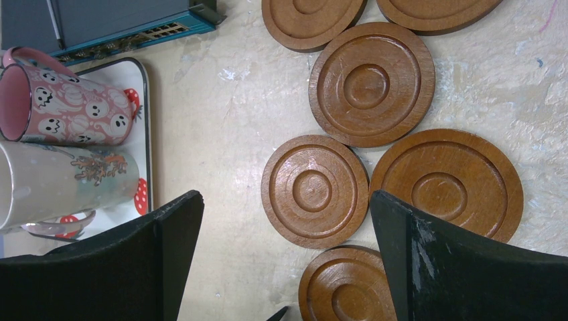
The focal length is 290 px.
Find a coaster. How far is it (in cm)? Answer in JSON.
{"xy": [373, 73], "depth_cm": 25.6}
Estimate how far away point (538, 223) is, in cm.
21.0
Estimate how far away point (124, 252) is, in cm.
8.0
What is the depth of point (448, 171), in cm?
22.9
